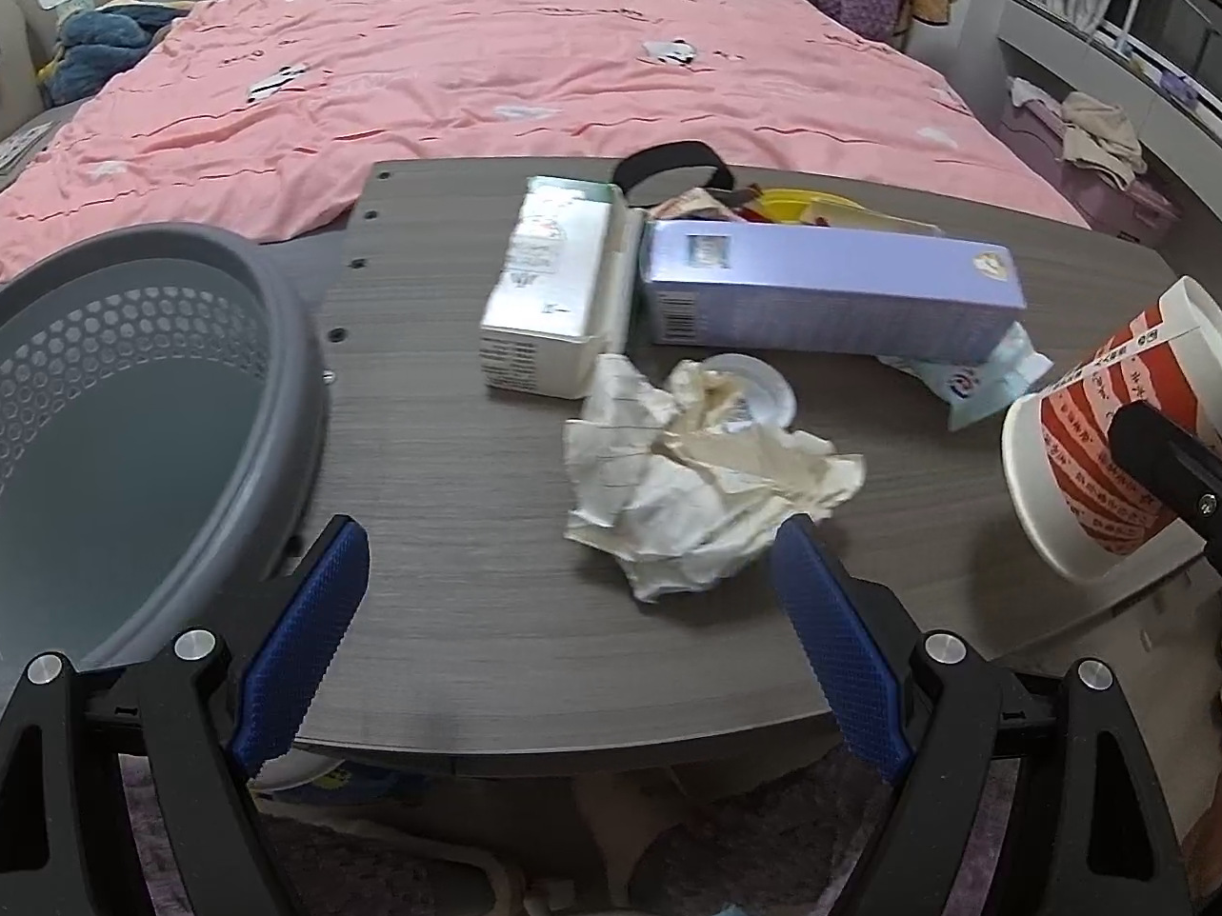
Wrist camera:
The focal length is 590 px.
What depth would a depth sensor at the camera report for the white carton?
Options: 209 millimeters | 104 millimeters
209 millimeters
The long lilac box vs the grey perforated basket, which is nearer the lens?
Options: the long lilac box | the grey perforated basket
the long lilac box
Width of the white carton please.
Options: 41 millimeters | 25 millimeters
41 millimeters
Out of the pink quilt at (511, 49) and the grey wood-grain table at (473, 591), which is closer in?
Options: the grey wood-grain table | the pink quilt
the grey wood-grain table
